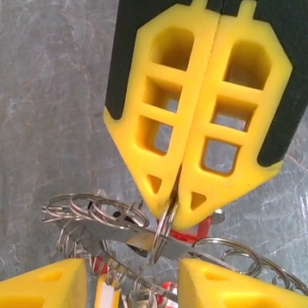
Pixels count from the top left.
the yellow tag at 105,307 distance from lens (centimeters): 24.3
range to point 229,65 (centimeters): 9.2
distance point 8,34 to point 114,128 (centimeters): 40.5
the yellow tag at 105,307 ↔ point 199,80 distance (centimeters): 20.7
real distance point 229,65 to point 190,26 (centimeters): 1.5
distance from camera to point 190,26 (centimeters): 8.6
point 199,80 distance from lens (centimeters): 8.9
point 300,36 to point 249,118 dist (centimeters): 2.5
